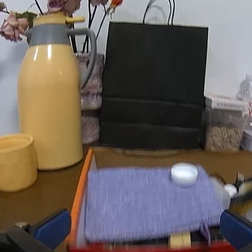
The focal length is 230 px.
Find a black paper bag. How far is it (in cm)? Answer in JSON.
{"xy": [155, 86], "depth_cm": 54.5}
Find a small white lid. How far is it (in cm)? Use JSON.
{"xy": [184, 175], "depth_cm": 25.1}
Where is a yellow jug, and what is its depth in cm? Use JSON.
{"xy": [50, 107], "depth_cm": 40.2}
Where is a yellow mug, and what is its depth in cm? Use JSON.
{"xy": [7, 162], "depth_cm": 32.8}
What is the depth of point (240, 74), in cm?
62.9
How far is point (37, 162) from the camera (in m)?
0.424
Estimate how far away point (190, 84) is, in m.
0.536
